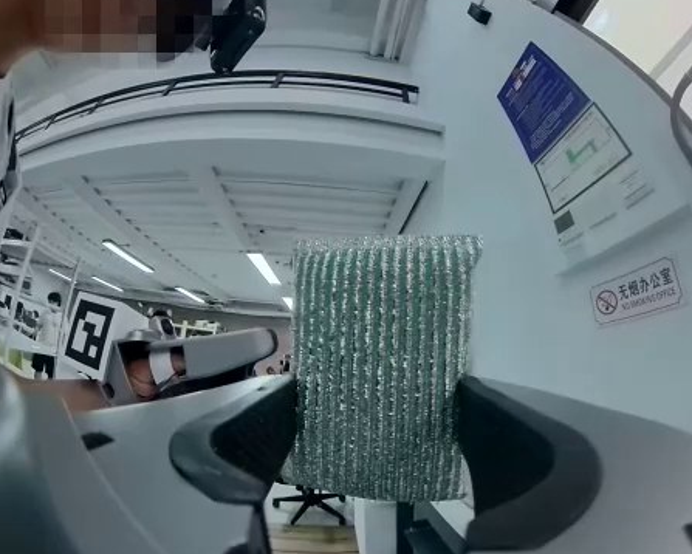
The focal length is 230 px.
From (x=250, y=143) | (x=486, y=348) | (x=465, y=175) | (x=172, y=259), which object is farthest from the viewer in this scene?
(x=172, y=259)

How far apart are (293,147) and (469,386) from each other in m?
1.678

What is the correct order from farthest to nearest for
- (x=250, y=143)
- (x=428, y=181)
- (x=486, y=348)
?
(x=428, y=181) > (x=250, y=143) > (x=486, y=348)

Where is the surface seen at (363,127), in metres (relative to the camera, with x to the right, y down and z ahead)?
(0.100, -1.047, 1.454)

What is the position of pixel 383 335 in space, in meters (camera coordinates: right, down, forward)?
(0.014, 0.023, 0.088)

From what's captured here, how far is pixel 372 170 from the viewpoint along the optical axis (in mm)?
1601

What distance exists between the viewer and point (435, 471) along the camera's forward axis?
0.077 meters

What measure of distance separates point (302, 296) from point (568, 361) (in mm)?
815

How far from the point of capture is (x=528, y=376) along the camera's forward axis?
2.125 feet

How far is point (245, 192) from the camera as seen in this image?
2.283 meters

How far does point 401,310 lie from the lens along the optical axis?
0.087 metres

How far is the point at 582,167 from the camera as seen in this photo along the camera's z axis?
0.417 meters

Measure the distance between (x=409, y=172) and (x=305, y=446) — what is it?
1.780 m

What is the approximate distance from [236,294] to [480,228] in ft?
18.295

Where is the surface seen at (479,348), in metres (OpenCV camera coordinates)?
(0.609, 0.344, 0.962)

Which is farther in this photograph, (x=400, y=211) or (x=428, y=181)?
(x=400, y=211)

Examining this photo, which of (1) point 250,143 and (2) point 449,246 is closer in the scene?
(2) point 449,246

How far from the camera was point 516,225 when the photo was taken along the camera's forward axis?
76.8cm

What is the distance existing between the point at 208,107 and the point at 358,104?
3.651ft

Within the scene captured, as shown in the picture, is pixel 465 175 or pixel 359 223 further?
pixel 359 223

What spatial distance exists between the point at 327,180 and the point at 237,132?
0.934 m

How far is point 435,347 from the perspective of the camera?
8.3 cm

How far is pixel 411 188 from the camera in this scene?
1.885 m
